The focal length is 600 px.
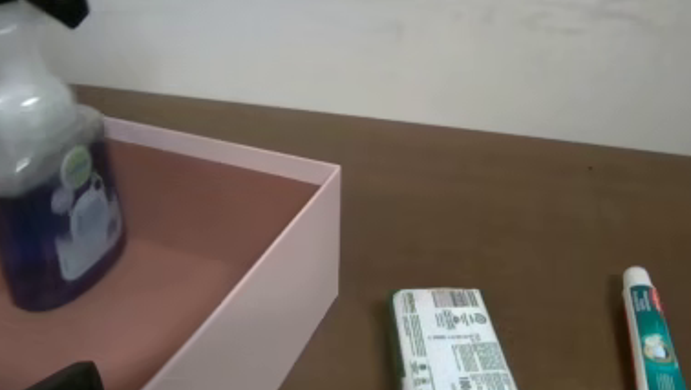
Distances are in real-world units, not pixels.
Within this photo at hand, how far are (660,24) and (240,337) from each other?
48.9 cm

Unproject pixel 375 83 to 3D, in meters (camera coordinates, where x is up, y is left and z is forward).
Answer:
(0.117, -0.033, 0.621)

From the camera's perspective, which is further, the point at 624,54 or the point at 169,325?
the point at 624,54

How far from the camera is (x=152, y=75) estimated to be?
2.217ft

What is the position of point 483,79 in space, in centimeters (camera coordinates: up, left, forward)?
(11.8, -14.2, 59.4)

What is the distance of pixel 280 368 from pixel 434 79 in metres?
0.381

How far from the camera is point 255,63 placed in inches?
25.21

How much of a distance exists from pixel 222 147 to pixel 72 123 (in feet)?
0.264

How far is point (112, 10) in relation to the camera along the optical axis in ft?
2.119

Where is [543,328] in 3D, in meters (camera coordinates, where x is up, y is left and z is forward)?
(-0.082, -0.123, 0.359)

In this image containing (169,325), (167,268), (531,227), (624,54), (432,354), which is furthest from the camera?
(624,54)

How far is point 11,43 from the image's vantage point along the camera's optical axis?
0.964 ft

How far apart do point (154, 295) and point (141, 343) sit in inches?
1.65

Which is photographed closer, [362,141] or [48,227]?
[48,227]

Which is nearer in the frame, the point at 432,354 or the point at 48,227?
the point at 432,354

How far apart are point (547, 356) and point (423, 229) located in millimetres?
144

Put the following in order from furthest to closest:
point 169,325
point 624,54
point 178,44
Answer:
point 178,44
point 624,54
point 169,325

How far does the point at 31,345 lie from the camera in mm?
344

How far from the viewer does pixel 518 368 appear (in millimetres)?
330

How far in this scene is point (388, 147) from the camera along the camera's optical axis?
57.9cm

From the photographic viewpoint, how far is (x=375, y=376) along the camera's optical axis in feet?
1.070

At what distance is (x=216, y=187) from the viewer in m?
0.371

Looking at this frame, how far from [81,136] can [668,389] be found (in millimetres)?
342
